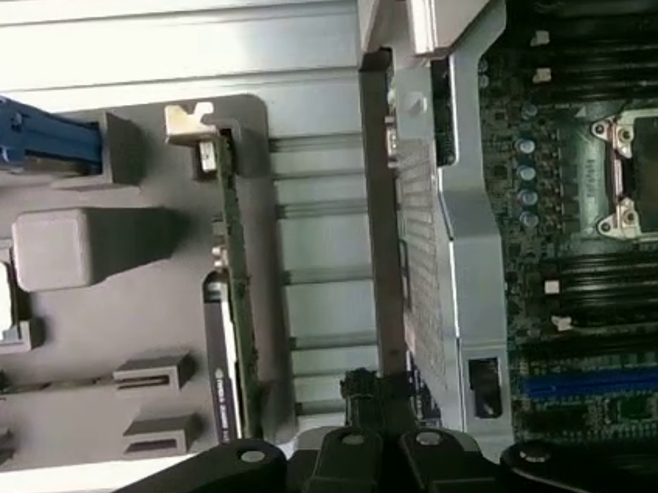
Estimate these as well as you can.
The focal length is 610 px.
1. the depth at the spot at pixel [84, 462], in inches?
approx. 14.7 inches
2. Any idea how far the spot at pixel [444, 50] is from the gpu at [228, 296], in inches?
approx. 6.0 inches
3. depth of the gpu at [228, 296]
Give it in inches.
approx. 11.3 inches
